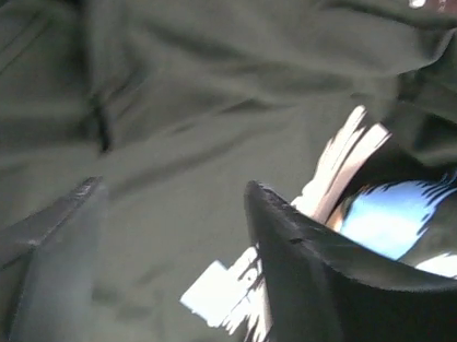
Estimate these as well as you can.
Prompt: Forward distance along the approach axis, fingertips to the fabric seen at 198,73 (millimetres)? Answer in a sentence.
Response: The gripper's remaining advance to be level with the fabric seen at 198,73 is 89 mm.

Prompt: Should the hand be moved left or right to match up with the fabric seen at 198,73? Answer in a sentence.
Response: Aligning the TCP with the fabric seen at 198,73 requires a shift to the right.

